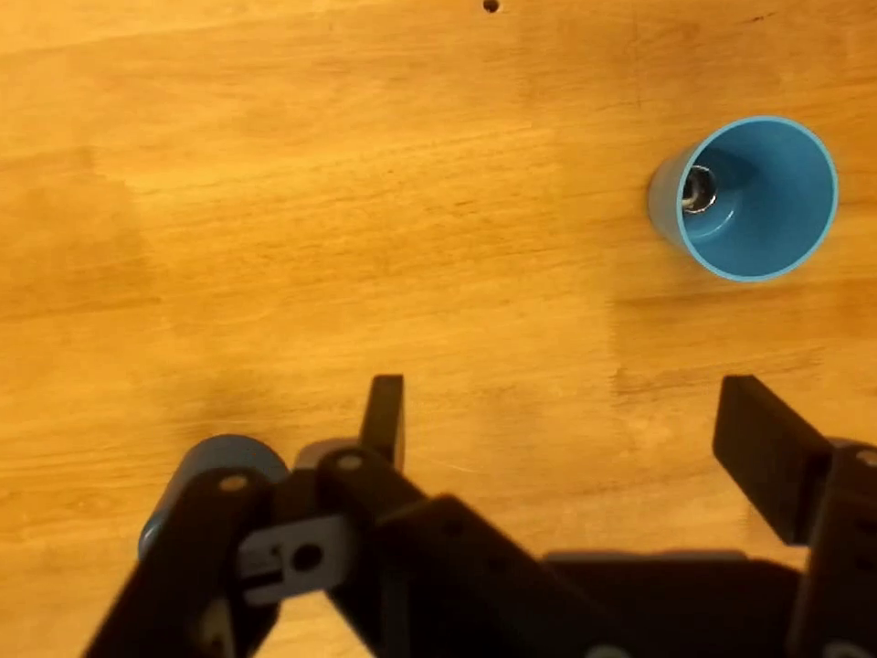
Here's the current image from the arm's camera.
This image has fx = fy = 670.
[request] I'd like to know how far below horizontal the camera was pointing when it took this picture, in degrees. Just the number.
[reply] 78
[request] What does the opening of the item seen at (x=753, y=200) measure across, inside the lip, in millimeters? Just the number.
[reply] 66
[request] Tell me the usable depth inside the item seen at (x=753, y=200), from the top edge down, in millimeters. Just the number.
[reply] 76
